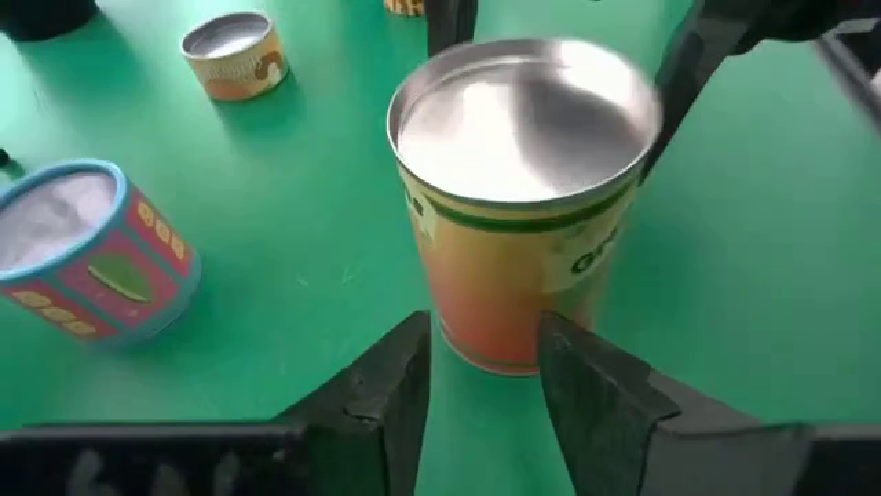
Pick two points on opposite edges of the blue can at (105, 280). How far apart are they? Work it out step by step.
Real size ~ 8.3 cm
Edge pixels: (16, 181), (154, 334)
Apparent size = sqrt((154 - 16)**2 + (334 - 181)**2) = 206 px
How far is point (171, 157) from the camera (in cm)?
27.9
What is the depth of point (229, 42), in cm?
31.6
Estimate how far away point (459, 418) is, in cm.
16.5
